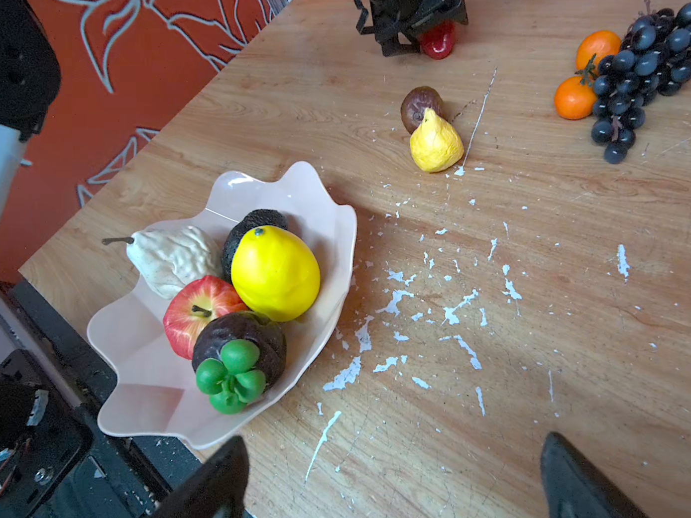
To hide the red apple, which half of the photo should you cover, the left or right?
left
If the photo is cropped starting at the upper edge, would the dark avocado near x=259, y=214 be removed before the red apple?
yes
